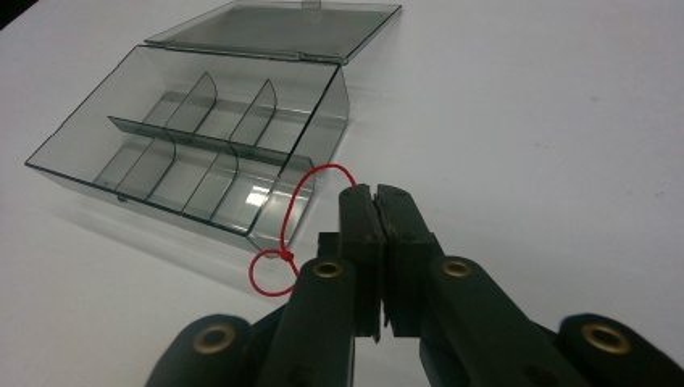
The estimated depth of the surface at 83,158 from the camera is 25.8 centimetres.
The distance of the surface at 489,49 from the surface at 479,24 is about 3.1 centimetres.
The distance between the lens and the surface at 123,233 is 24.0 centimetres.
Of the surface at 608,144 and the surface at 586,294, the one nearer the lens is the surface at 586,294.
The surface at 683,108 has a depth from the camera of 20.2 centimetres.
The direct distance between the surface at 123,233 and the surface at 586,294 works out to 27.6 centimetres.
